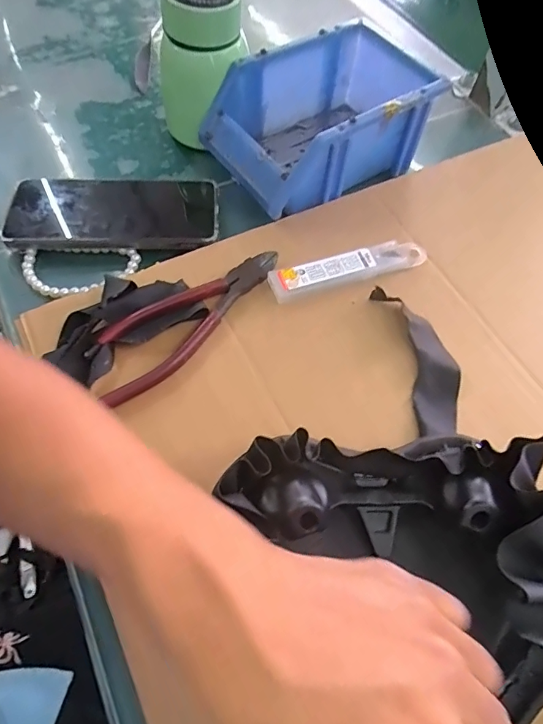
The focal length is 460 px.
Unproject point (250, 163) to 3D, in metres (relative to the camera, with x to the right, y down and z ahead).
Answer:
(-0.017, -0.164, 0.375)

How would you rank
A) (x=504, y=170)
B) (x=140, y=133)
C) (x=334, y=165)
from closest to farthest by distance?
(x=334, y=165)
(x=504, y=170)
(x=140, y=133)

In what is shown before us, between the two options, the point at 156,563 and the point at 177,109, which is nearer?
the point at 156,563

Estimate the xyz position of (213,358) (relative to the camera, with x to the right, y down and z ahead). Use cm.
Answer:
(-3.9, -0.3, 30.9)

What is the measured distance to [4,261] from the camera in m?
0.360

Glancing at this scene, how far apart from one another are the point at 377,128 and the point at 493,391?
8.74 inches

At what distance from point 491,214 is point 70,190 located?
351 millimetres

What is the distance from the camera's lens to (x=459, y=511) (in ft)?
0.690

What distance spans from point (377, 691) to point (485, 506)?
0.108 meters

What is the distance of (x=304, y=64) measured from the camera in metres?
0.414

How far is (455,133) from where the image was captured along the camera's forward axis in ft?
1.632

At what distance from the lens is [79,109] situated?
1.542ft

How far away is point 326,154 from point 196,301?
15.2 centimetres

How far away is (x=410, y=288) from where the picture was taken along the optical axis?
1.121 ft

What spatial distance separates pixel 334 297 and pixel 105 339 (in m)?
0.163

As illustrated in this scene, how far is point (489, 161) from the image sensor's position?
40.6 centimetres

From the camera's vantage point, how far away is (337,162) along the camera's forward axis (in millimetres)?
360

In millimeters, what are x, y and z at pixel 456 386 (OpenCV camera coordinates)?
(123, 16, 303)

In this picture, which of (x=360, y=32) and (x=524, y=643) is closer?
(x=524, y=643)

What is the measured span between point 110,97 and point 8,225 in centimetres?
23.3

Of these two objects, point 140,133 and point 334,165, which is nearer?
point 334,165

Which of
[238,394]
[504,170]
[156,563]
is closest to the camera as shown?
[156,563]

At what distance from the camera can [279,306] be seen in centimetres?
33.2
